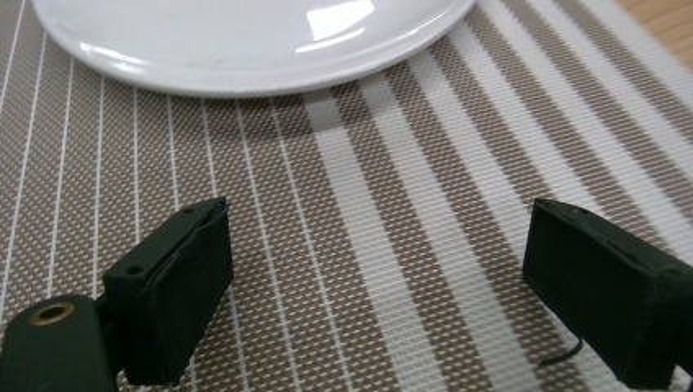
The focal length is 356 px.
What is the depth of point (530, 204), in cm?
11.3
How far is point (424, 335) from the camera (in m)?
0.095
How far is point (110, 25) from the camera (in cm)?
14.5
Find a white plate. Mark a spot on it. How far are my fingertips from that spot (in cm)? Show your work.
Where the fingertips would meet: pixel (376, 219), depth ≈ 11.4 cm
White plate: pixel (247, 40), depth ≈ 14.9 cm
Forward = object depth − fingertip depth = 14.9 − 11.4 = 3.5 cm
Right of the fingertips ≈ -5.1 cm
Down from the fingertips ≈ -7.3 cm
Total distance = √(forward² + right² + down²) = √(3.5² + (-5.1)² + (-7.3)²) = 9.6 cm
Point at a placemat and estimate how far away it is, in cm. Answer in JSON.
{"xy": [392, 187], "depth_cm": 11.7}
